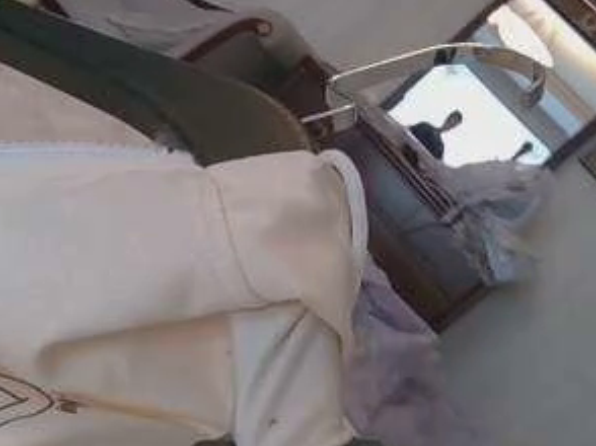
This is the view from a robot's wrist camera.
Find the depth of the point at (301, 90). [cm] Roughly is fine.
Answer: About 314 centimeters from the camera.
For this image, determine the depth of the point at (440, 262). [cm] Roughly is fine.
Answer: I'd estimate 296 centimeters.
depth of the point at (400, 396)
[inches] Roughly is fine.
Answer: 43 inches or so.
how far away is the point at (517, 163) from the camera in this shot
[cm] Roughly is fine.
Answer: Looks like 308 centimeters.
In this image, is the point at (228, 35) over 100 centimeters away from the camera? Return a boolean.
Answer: True
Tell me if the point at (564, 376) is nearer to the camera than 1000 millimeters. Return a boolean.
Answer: False
